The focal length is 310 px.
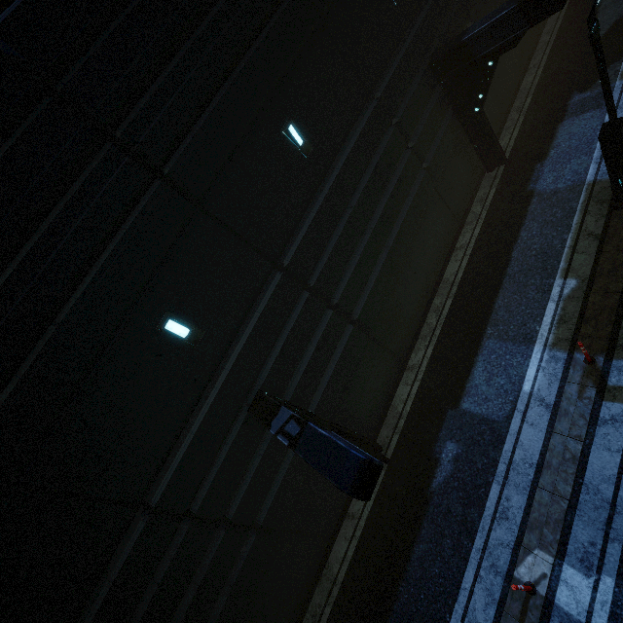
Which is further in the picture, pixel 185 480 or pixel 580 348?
pixel 580 348

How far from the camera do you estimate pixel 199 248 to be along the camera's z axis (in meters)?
6.74

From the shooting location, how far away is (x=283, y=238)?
25.9 ft

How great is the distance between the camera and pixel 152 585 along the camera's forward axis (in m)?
6.57

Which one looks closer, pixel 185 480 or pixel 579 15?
pixel 185 480

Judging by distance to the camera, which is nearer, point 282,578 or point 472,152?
point 282,578

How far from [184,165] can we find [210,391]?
4807 mm

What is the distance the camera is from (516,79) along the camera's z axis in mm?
14070

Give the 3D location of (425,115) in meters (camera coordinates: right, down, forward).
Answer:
(3.84, -6.59, 10.46)

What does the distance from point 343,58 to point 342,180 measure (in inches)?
131

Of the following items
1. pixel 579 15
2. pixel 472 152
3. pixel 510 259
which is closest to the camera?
pixel 510 259

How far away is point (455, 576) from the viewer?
279 inches

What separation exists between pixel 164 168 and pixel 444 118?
9806 millimetres

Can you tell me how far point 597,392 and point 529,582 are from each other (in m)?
4.19

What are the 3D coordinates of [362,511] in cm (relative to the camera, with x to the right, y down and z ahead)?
(154, 602, 937)

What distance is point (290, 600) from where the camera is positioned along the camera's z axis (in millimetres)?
8875

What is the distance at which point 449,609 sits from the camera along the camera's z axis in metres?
6.87

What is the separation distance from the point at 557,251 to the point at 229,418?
33.6ft

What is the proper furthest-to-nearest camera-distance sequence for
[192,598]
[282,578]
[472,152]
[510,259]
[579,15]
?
[579,15] > [472,152] > [510,259] > [282,578] > [192,598]

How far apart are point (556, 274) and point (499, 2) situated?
40.0 ft

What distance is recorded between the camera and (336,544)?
9.42 m

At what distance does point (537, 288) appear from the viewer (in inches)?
354

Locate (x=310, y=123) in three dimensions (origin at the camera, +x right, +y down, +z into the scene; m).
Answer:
(-0.04, -4.89, 8.09)
